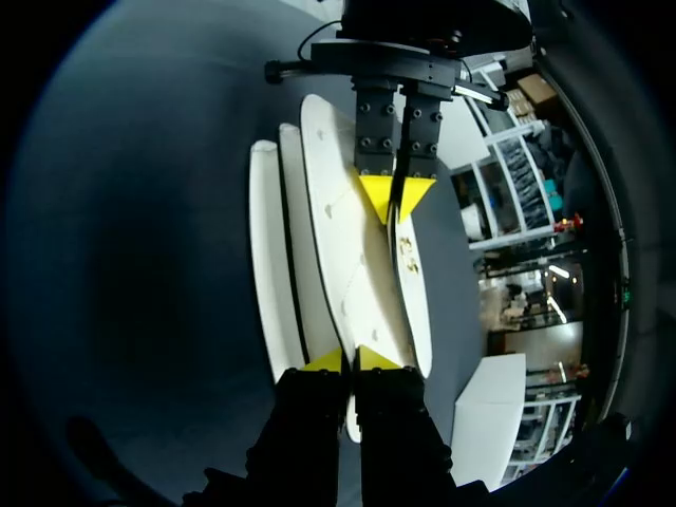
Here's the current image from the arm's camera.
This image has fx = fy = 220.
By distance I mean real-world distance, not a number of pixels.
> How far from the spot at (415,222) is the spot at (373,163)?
roughly 21.5 centimeters
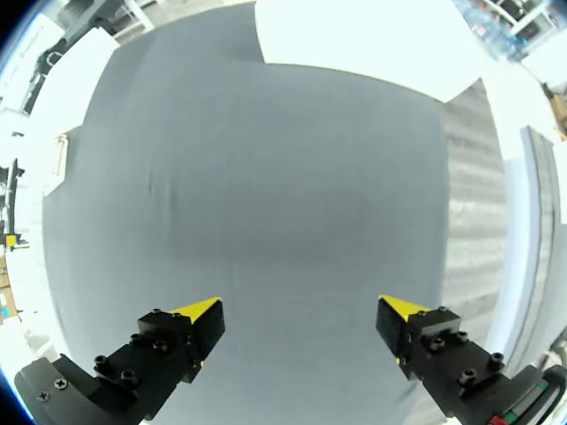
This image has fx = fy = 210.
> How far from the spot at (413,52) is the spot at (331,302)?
roughly 43.6 centimeters
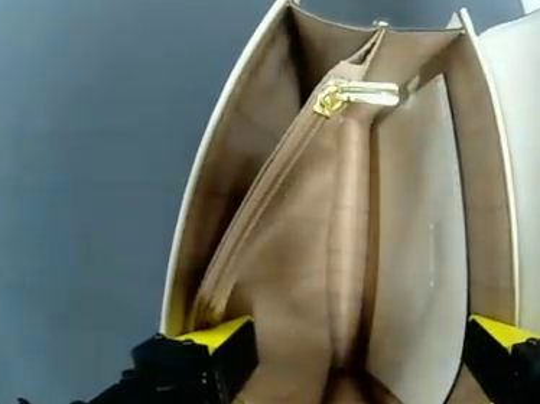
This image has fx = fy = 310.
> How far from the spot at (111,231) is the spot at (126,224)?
roughly 1.2 centimeters
